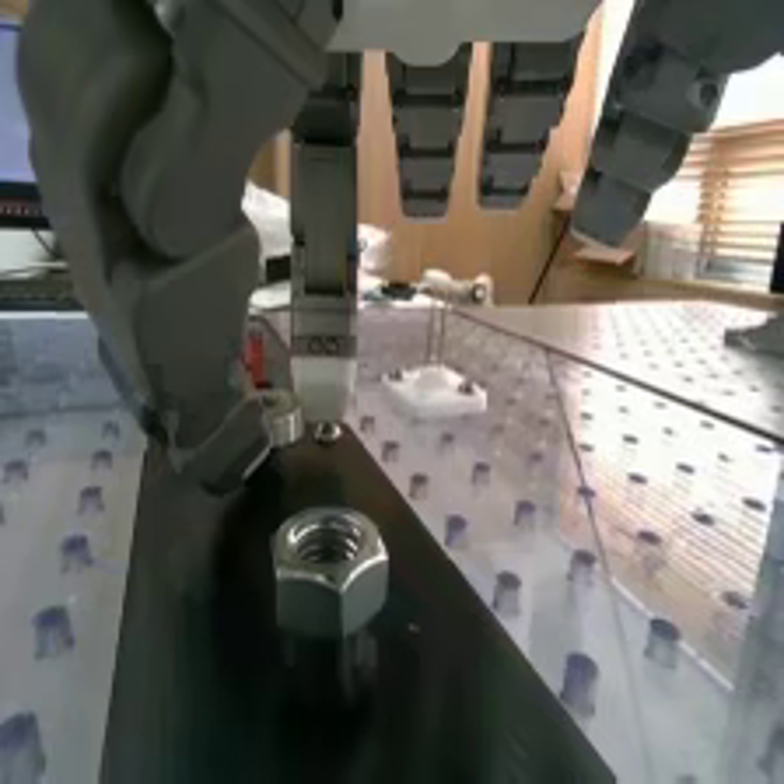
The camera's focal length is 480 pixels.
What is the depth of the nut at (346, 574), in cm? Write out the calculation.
Real size ≈ 1.7 cm
Edge pixels: (278, 574), (386, 574)
Size in the image = 386 - 278 = 108 px
Depth = focal length × real size / size in the image = 480 × 1.7 / 108 = 7.6 cm
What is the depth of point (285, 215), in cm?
103.1
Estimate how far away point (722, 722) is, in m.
0.086
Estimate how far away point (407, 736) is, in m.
0.071
